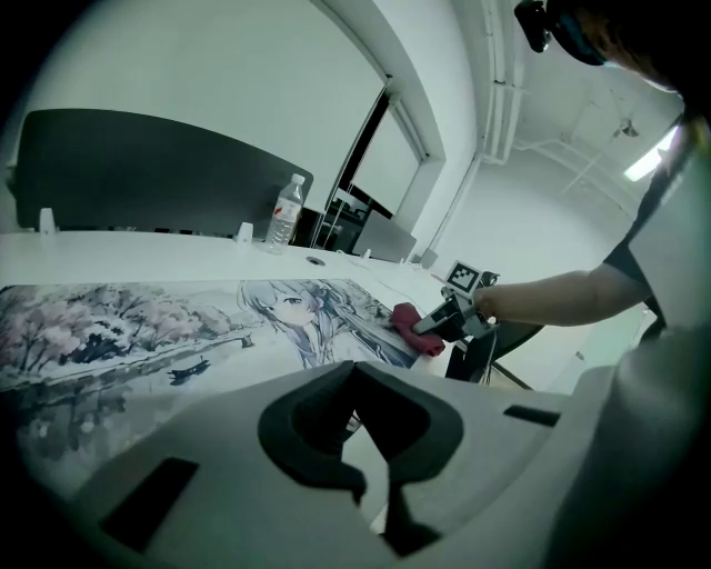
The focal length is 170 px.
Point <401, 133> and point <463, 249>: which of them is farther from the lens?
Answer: Point <463, 249>, I'd say.
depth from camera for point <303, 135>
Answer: Point <303, 135> sits about 0.519 m away.
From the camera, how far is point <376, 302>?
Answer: Roughly 0.462 m from the viewpoint.
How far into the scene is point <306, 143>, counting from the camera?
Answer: 0.550 m.
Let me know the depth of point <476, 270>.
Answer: Close to 0.302 m.
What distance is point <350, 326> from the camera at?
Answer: It's roughly 0.314 m from the lens.
